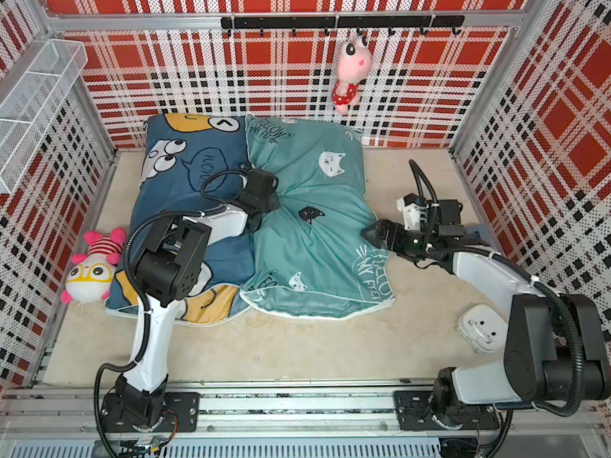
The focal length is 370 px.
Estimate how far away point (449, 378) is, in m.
0.666
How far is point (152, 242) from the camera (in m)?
0.590
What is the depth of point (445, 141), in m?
1.250
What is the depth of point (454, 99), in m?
1.131
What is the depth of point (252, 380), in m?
0.802
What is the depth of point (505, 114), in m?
1.028
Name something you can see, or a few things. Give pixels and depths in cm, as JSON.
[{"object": "green cat pillowcase pillow", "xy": [314, 256], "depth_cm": 90.8}, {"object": "blue cartoon pillowcase pillow", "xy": [190, 162], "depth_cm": 99.6}]
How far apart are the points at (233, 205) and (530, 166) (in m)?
0.760
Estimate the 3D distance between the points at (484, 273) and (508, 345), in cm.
11.6
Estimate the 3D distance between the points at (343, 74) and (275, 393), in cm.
77.2
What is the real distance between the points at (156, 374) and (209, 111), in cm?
79.0
